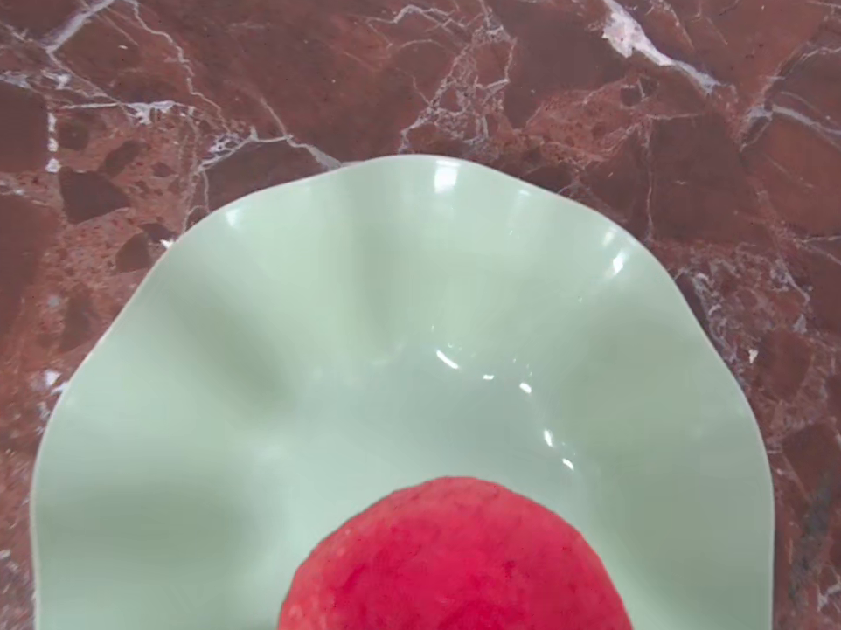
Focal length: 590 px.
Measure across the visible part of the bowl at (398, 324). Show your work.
Actual size ≈ 22.5 cm
Edges: (33, 537), (760, 433)
Size in the image = √((760 - 33)² + (537 - 433)²) = 734 px
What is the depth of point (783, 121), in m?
0.30
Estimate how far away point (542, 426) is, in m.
0.24
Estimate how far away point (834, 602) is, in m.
0.25
